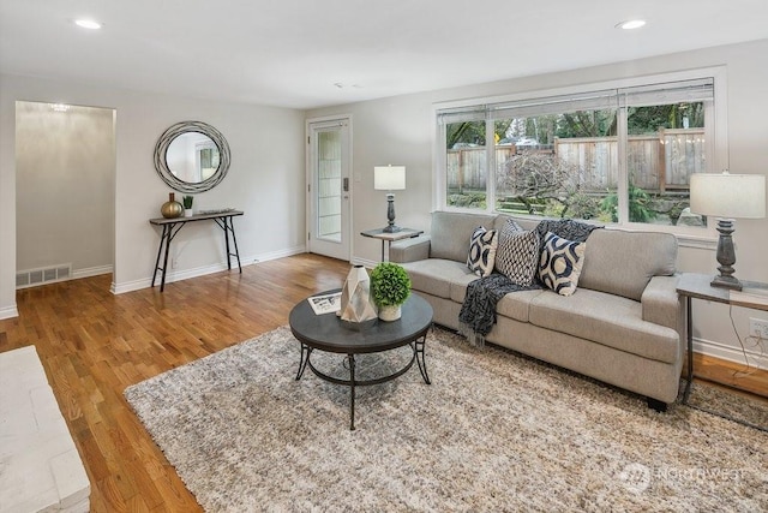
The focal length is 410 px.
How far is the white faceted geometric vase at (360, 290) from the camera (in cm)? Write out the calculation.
Endpoints: (353, 265), (365, 322)
True span ≈ 33.6 cm
Span in the image = √((365 - 353)² + (322 - 265)²) = 58 px
Depth = focal length · true span / span in the image = 410 · 33.6 / 58 = 237.5 cm
